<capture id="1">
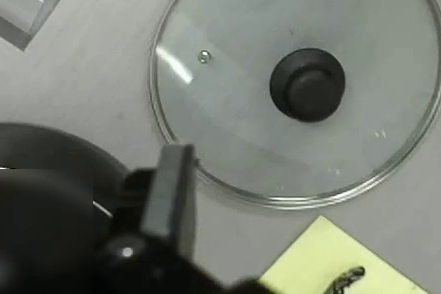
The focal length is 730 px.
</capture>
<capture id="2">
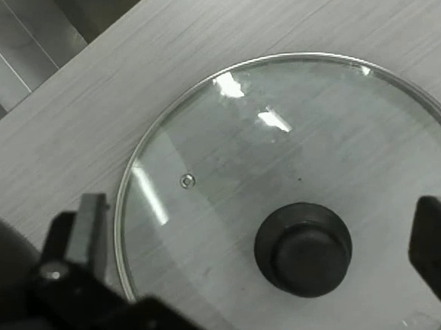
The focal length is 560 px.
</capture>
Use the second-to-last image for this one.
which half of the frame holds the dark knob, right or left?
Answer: right
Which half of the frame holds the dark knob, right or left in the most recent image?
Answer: right
